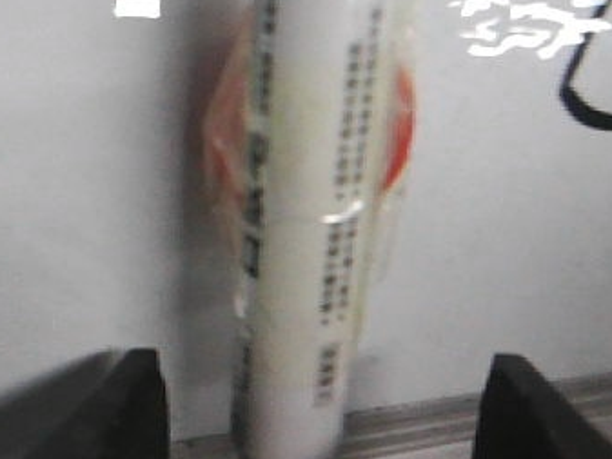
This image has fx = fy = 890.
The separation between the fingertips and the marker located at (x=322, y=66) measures 4.7 cm.
